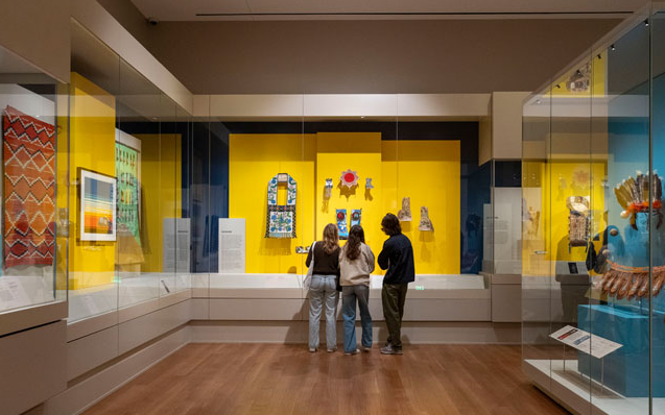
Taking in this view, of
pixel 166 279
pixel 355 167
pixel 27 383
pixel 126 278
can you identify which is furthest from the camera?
pixel 355 167

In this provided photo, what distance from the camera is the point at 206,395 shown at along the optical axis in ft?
16.5

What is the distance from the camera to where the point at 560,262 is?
4.90 metres

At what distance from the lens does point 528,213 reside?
579cm

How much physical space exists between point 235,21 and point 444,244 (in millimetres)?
4500

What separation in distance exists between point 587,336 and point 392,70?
557 cm

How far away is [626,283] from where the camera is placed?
382 centimetres

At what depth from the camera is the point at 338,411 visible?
15.1 feet

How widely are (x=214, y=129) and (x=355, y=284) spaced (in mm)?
2906

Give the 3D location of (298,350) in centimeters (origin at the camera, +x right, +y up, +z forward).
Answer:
(-42, -174, 726)

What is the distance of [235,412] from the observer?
15.0ft

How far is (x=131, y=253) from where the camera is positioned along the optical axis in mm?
5734

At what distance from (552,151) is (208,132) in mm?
4651

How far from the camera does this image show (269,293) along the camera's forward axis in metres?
7.81

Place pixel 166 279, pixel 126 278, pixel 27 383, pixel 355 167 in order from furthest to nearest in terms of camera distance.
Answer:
pixel 355 167 → pixel 166 279 → pixel 126 278 → pixel 27 383

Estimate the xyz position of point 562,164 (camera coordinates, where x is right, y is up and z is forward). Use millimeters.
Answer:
(1872, 352, 4970)

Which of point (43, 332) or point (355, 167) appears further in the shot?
point (355, 167)

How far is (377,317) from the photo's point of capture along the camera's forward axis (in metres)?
7.83

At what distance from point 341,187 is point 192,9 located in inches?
131

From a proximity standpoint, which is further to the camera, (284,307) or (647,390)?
(284,307)

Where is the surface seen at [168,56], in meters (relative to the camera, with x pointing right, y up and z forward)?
(-2.48, 2.28, 9.09)

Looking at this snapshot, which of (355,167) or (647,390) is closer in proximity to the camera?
(647,390)

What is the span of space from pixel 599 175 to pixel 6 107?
3.84 meters
